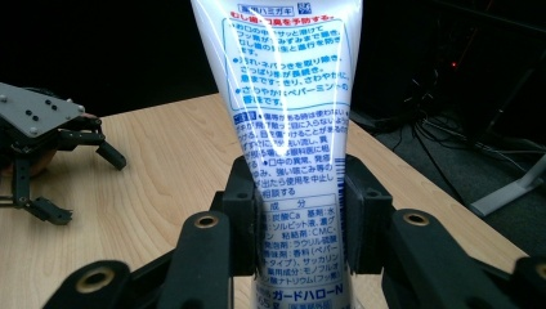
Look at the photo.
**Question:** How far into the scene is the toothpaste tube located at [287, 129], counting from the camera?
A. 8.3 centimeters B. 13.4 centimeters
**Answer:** A.

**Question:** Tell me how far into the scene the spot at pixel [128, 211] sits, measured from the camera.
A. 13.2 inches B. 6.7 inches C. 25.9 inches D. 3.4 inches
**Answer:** A.

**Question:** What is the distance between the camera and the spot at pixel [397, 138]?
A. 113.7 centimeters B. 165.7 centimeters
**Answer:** B.

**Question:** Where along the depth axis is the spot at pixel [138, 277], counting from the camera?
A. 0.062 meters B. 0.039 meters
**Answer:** A.

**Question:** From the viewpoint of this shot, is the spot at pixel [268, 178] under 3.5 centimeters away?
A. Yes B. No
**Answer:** B.

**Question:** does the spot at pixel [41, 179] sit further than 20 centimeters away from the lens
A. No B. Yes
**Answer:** B.

